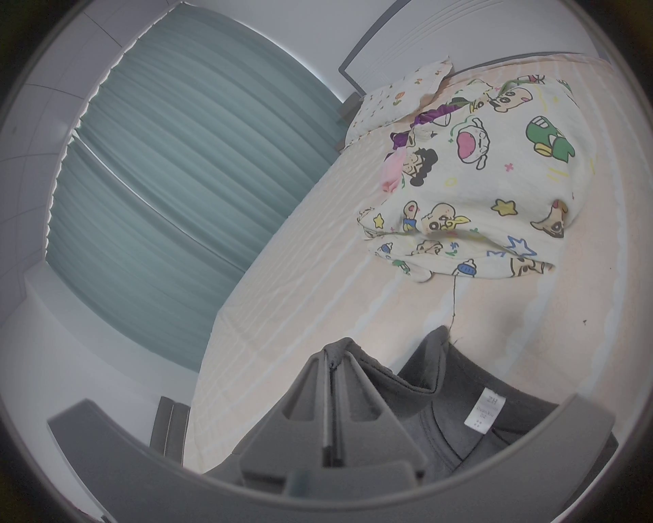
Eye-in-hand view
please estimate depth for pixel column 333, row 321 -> Depth: 26.9 cm.
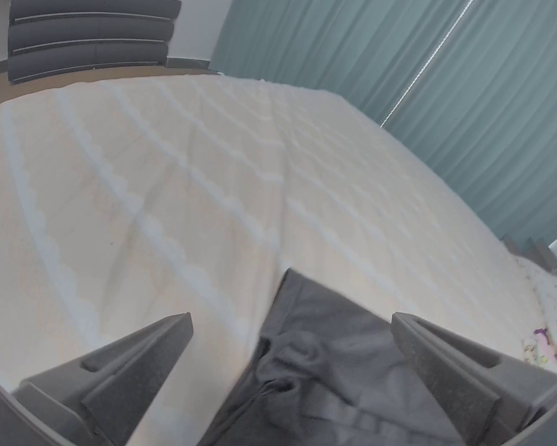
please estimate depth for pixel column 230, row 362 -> Depth: 12.9 cm.
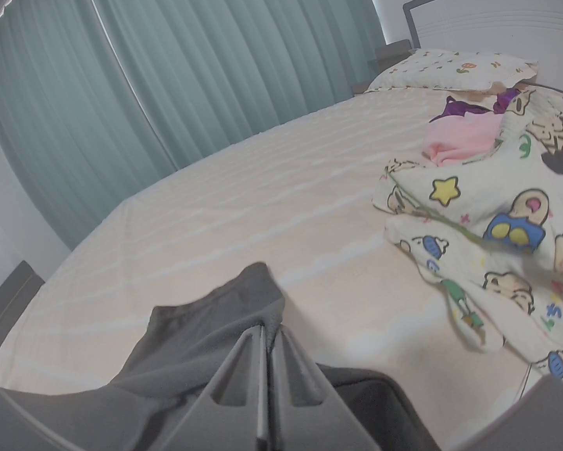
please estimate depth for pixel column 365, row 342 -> Depth: 11.3 cm.
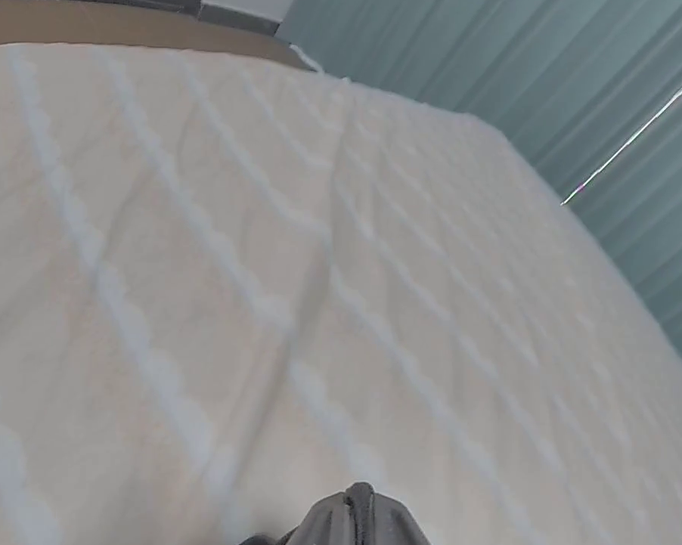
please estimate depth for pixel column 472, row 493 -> Depth: 22.1 cm.
